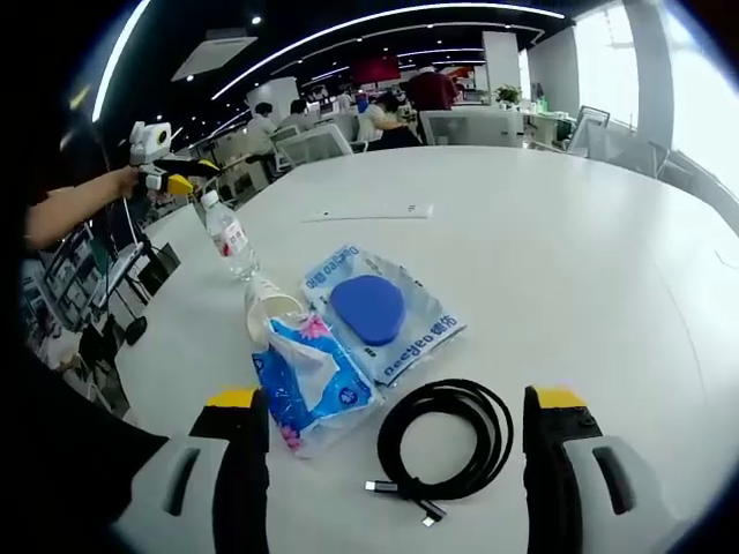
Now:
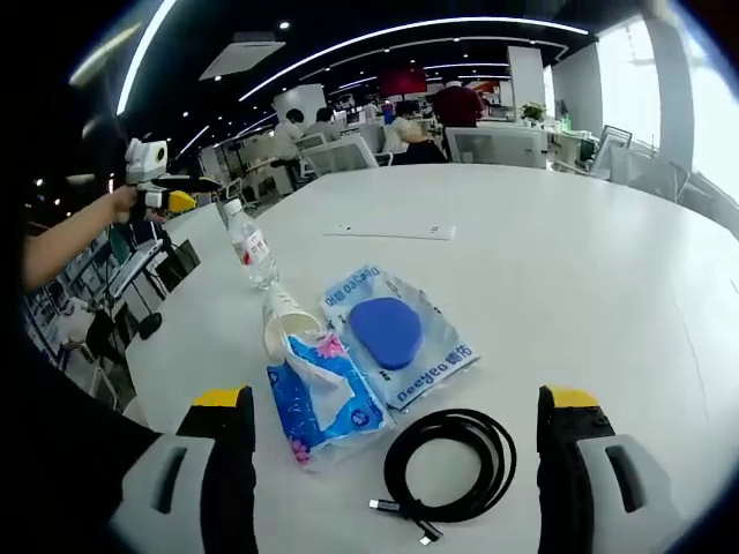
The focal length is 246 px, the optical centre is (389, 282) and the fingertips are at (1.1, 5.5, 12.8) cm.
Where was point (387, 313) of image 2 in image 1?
[368, 290]
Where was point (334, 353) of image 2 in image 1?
[317, 333]
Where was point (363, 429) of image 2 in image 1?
[351, 407]
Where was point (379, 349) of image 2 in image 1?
[362, 326]
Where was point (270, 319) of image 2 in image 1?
[252, 305]
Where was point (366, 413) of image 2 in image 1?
[354, 391]
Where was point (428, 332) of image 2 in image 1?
[411, 306]
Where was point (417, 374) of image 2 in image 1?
[403, 348]
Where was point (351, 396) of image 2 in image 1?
[336, 371]
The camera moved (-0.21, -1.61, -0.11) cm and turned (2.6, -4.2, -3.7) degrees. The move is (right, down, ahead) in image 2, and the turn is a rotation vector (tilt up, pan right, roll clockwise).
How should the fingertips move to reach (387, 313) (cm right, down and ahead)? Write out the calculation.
In image 1: (368, 290)
Lens distortion: small
Corrected for the turn = (368, 290) rotated by (-2.6, 4.2, 3.7) degrees = (385, 300)
Disparity in y = 300 - 313 = -13 px
Pixels from centre = 300 - 282 = 18 px
Depth = (focal length · move down - pixels from centre · move ahead) / disparity = (246 · (-1.61) - 18 · (-0.11)) / (-13) = (-396.06 - (-1.98)) / (-13) = -394.08 / (-13) = 30.3 cm
Right of the camera = (x - centre x) · depth / focal length = (387 - 389) · 30.3 / 246 = -0.2 cm
Down from the camera = (y - centre y) · depth / focal length = (313 - 282) · 30.3 / 246 = 3.8 cm
From the fingertips = (right, down, depth) - fingertips = (-0.2, 3.8, 30.3) - (1.1, 5.5, 12.8) = (-1.3, -1.7, 17.5) cm
Is that point where the fingertips would close? no
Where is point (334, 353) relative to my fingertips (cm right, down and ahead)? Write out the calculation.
In image 1: (317, 333)
Lens distortion: too large to triangulate
Depth by eye ≈ 26.3 cm
Right of the camera ≈ -6.2 cm
Down from the camera ≈ 8.0 cm
From the fingertips = (right, down, depth) - fingertips = (-6.2, 8.0, 26.3) - (1.1, 5.5, 12.8) = (-7.3, 2.5, 13.5) cm
Is that point where the fingertips would close? no
